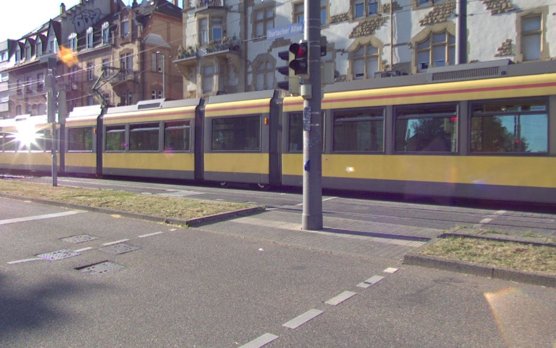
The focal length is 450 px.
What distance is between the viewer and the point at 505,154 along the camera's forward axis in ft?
35.2

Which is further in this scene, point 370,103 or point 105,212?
point 370,103

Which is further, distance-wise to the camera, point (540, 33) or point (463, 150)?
point (540, 33)

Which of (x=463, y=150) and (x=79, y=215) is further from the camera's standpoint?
(x=463, y=150)

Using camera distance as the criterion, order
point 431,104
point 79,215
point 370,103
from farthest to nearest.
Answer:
point 370,103
point 431,104
point 79,215

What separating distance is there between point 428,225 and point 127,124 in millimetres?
14144

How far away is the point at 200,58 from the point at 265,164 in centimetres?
2182

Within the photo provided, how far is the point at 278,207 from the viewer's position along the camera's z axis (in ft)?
35.6

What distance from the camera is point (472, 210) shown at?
35.0 feet

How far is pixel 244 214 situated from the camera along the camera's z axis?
9.54m

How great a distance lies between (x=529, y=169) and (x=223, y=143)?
888 cm

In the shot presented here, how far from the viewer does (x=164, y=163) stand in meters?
17.3

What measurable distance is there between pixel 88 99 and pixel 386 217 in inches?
1709

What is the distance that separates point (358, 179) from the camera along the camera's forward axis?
41.7 feet

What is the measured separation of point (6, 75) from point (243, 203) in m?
59.7

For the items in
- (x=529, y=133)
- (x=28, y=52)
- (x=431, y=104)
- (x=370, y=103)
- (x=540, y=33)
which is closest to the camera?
(x=529, y=133)

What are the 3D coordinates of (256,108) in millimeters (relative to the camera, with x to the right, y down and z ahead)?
(-740, -2113, 14696)

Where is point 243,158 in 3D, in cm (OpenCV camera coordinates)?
(-118, -49, 1500)

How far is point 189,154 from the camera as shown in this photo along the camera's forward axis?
16.5m

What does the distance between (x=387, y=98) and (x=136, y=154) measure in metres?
10.8

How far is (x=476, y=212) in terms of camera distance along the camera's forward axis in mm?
10581

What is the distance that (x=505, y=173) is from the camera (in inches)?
423

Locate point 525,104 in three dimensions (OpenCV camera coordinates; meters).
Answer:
(5.44, -1.52, 10.61)
